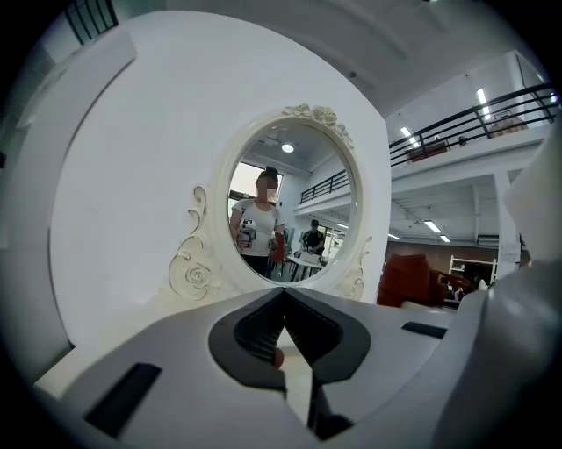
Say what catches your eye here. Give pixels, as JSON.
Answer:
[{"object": "mirror", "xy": [290, 206]}]

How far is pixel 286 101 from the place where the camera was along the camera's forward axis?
366mm

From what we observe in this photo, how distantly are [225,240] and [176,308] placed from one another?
9.54 inches

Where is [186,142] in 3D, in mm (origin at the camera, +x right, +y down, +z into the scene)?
(-267, -221, 284)

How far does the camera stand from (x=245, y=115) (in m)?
0.328

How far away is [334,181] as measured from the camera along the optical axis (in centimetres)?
47.8

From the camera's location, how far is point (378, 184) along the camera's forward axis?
0.522 m

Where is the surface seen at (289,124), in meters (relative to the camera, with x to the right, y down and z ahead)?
(0.019, -0.339, 0.394)

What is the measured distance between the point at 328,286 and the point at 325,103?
0.714 metres

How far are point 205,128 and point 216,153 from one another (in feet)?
0.316

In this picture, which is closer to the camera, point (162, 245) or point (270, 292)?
point (270, 292)

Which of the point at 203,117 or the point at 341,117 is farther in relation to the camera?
the point at 341,117

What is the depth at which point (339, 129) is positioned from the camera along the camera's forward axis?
0.413 meters

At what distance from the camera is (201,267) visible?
0.295 meters

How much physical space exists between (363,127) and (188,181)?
2.522 feet

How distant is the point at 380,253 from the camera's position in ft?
1.694

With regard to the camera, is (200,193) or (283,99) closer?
(200,193)

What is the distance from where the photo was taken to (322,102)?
1.395ft
